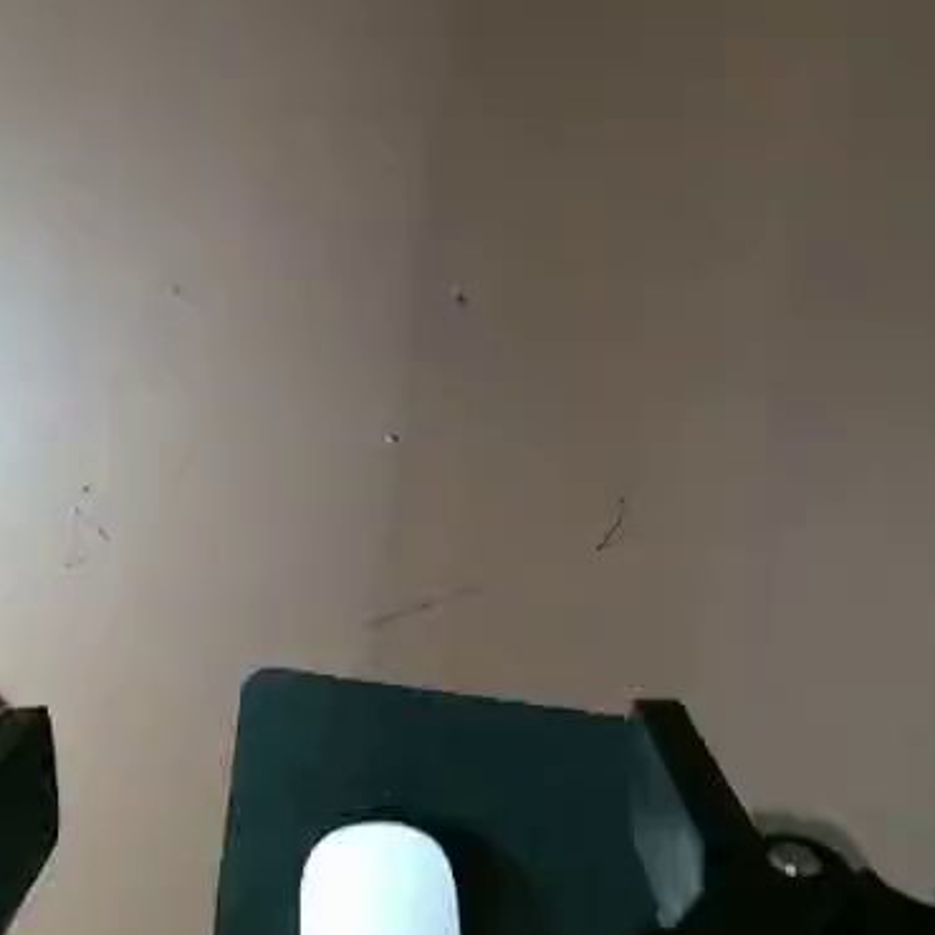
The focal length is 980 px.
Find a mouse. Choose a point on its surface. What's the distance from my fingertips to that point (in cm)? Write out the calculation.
Where the fingertips would meet: at (351, 708), depth ~ 15.6 cm
Mouse: at (385, 878), depth ~ 33.9 cm
Forward = object depth - fingertip depth = 33.9 - 15.6 = 18.3 cm
Right of the fingertips ~ 0.2 cm
Down from the fingertips ~ 12.4 cm
Total distance = sqrt(forward**2 + right**2 + down**2) = sqrt(18.3**2 + 0.2**2 + 12.4**2) = 22.1 cm
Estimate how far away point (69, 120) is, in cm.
35.4
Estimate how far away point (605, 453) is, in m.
0.351
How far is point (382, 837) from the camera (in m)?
0.344
